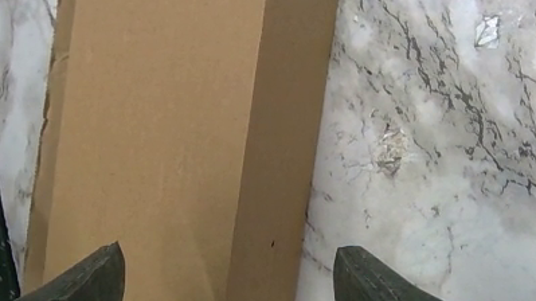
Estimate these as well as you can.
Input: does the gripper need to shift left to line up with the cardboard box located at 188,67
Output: Yes
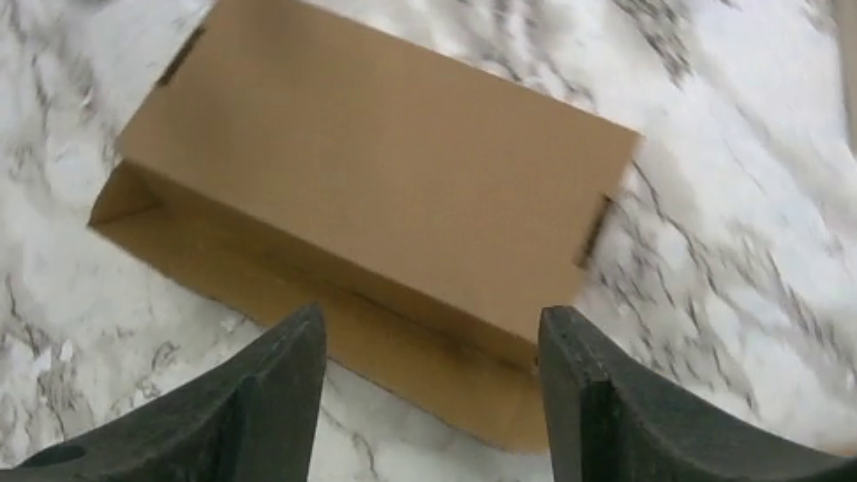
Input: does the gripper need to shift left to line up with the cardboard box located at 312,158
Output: Yes
